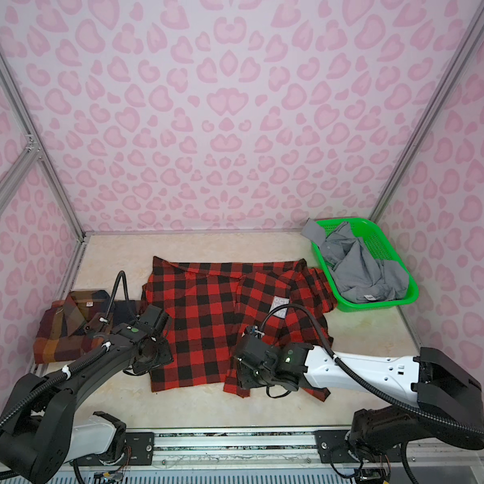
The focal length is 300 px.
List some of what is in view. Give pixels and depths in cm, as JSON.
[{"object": "grey shirt", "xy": [362, 277], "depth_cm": 104.0}]
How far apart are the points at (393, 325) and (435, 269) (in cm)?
21.2
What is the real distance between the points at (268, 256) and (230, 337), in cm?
37.1
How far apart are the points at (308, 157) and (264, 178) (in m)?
0.159
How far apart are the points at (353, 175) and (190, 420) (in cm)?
95.8
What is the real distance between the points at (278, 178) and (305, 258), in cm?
30.8
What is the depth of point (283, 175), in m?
1.073
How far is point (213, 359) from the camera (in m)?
0.895
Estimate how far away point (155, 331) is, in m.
0.698
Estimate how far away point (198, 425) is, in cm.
78.5
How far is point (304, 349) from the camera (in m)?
0.587
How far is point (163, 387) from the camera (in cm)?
83.9
